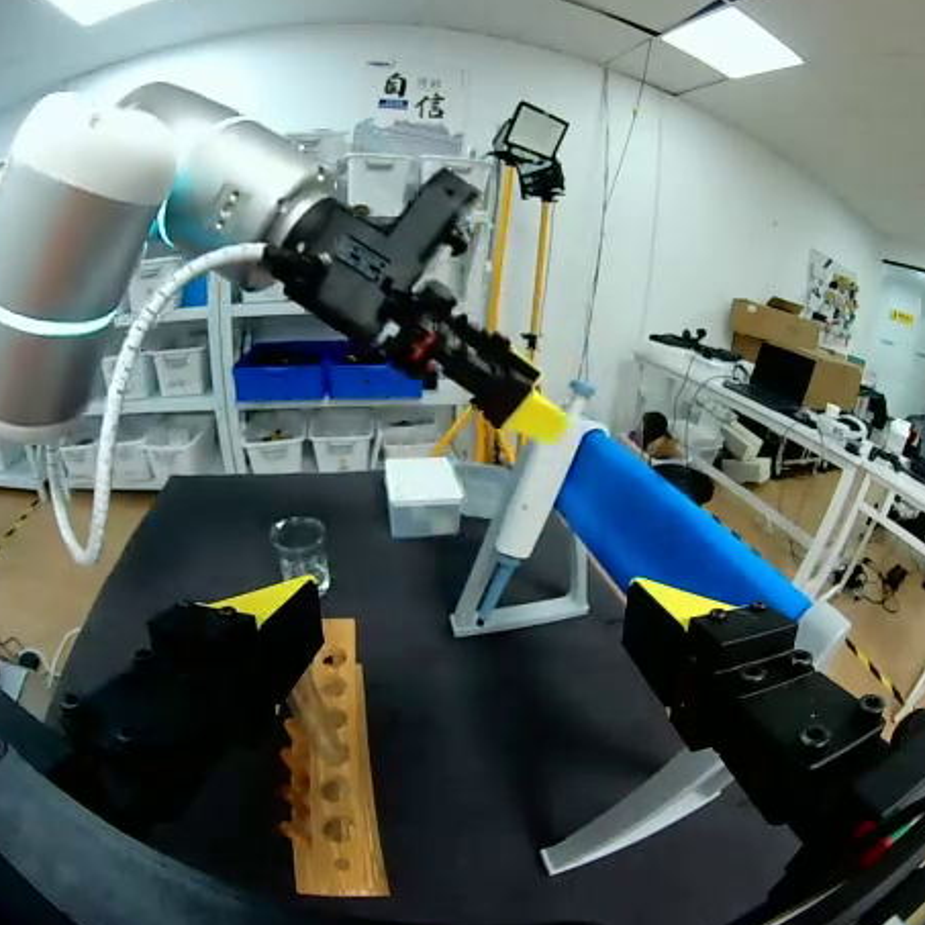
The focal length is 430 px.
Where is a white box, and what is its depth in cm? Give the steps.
Pixel: (423, 495)
Edges: (388, 500), (461, 495)
Span in pixels = sqrt((461 - 388)^2 + (500 - 495)^2) = 73 px
True span ≈ 10.3 cm
Distance = focal length * true span / span in pixels = 430 * 10.3 / 73 = 60.7 cm
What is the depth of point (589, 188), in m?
2.238
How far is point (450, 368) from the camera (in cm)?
21.6
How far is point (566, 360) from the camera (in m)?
2.615
